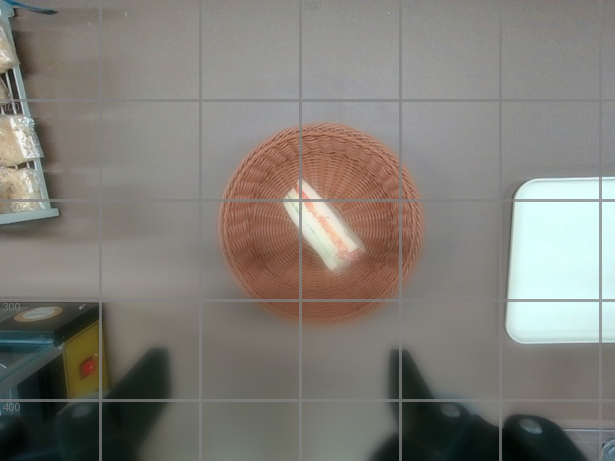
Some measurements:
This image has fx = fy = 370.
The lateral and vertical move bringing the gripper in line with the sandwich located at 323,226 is 1.2 in to the right and 0.4 in up.
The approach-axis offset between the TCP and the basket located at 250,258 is 16.3 in.
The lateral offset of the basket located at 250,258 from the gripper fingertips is 3.0 in to the left.
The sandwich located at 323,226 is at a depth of 19.3 in.
